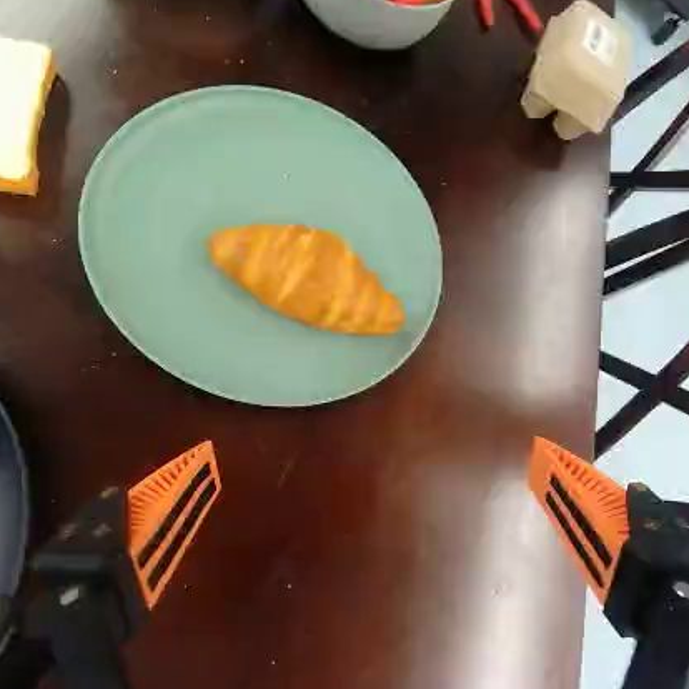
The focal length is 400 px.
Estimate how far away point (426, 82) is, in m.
0.406
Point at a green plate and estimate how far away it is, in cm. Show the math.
Position in the image: (158, 302)
Endpoints: (109, 140), (411, 352)
Apparent size = √((411 − 109)² + (352 − 140)²) = 369 px
Actual size ≈ 25.6 cm
Distance = focal length × actual size ÷ apparent size = 400 × 25.6 ÷ 369 = 27.8 cm
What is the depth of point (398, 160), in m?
0.369
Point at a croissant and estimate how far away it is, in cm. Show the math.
Position in the image: (308, 277)
Endpoints: (213, 234), (403, 313)
Apparent size = √((403 − 213)² + (313 − 234)²) = 206 px
Actual size ≈ 14.1 cm
Distance = focal length × actual size ÷ apparent size = 400 × 14.1 ÷ 206 = 27.4 cm
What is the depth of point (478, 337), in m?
0.347
